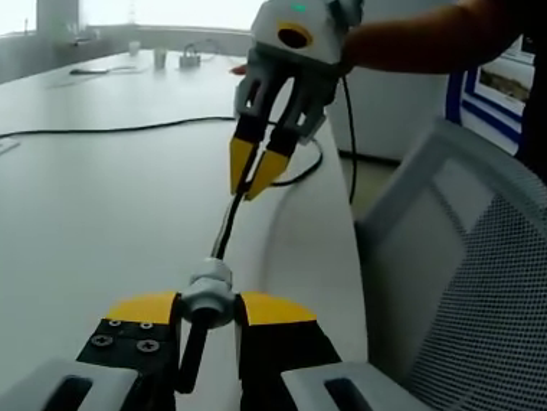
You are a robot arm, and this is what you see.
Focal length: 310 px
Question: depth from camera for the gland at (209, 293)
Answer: 11.6 cm

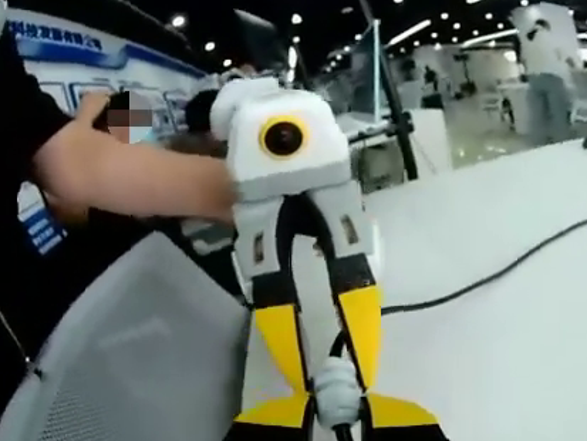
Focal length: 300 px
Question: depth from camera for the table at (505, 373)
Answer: 17.8 cm

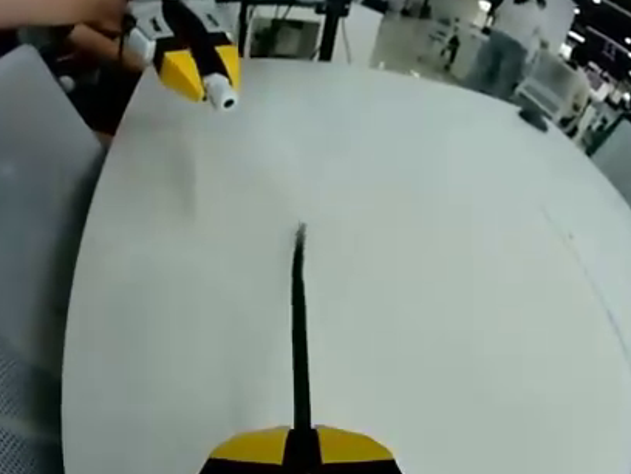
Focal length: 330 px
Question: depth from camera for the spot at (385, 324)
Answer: 22.8 cm

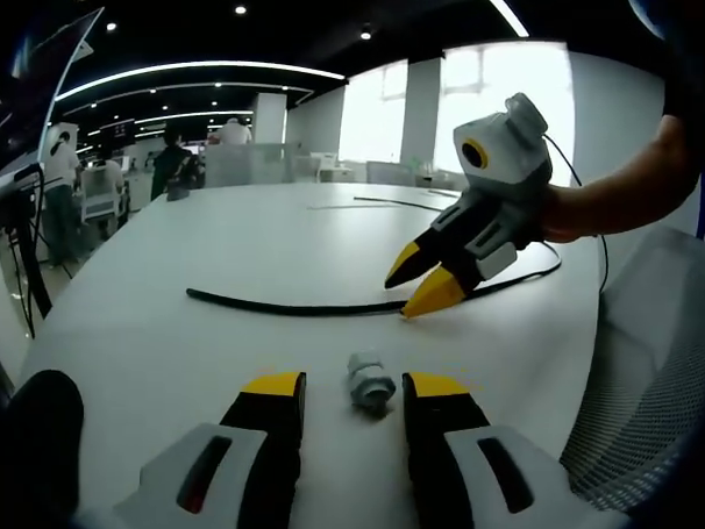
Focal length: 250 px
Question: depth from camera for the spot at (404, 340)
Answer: 17.2 cm

